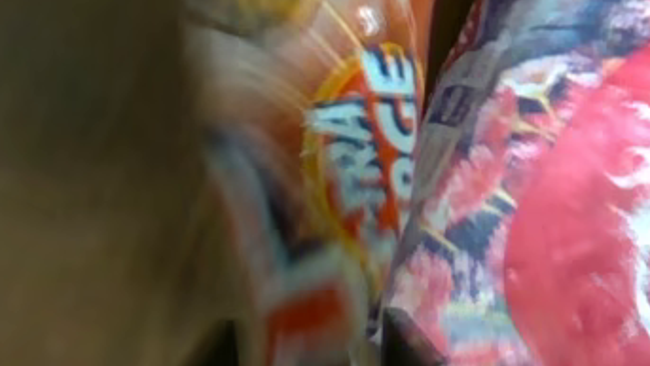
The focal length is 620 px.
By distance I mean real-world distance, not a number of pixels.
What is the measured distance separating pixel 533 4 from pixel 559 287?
0.175 feet

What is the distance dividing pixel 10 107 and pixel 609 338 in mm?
165

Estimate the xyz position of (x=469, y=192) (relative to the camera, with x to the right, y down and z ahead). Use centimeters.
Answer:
(2.7, 0.2, 11.7)

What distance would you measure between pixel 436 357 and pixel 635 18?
73 mm

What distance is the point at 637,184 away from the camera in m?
0.114

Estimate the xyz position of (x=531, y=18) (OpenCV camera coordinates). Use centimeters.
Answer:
(3.9, -3.2, 11.8)

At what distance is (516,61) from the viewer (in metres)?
0.118

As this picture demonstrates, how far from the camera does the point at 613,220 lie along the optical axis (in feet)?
0.374

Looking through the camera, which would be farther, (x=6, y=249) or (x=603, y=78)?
(x=6, y=249)

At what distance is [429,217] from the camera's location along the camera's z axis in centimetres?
11.8

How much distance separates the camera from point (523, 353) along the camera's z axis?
117mm

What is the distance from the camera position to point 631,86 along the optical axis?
0.374 ft

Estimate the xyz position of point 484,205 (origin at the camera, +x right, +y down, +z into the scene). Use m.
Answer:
(0.029, 0.004, 0.116)

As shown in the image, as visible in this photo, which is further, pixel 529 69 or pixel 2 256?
pixel 2 256

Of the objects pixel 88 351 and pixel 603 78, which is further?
pixel 88 351

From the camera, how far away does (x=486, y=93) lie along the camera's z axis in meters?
0.119

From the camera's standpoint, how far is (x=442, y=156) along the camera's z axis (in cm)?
12.1

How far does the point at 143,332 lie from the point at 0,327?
0.043 metres

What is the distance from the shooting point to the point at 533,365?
11.7cm

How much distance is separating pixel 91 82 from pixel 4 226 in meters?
0.050

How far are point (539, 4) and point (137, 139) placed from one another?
114 mm
